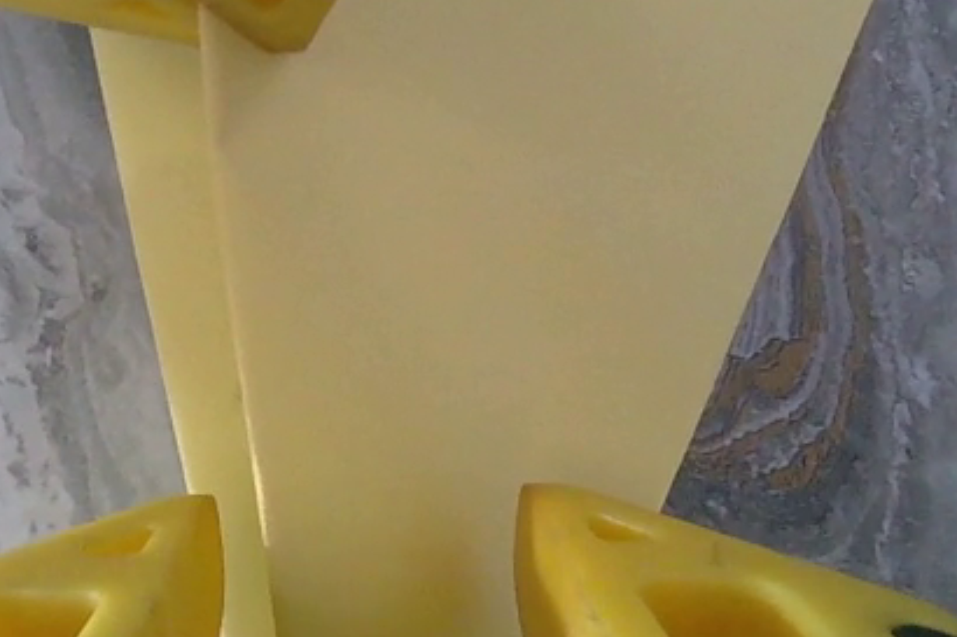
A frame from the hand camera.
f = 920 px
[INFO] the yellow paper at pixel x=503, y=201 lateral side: right
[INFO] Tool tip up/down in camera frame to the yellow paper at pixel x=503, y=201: up
